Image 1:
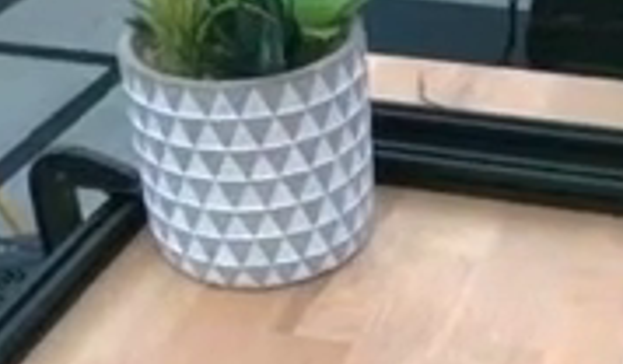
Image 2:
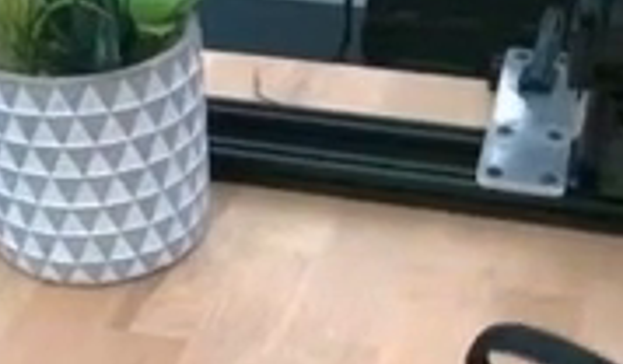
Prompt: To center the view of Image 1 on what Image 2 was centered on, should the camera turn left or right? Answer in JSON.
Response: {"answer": "right"}

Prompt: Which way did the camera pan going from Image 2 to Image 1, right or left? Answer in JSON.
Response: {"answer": "left"}

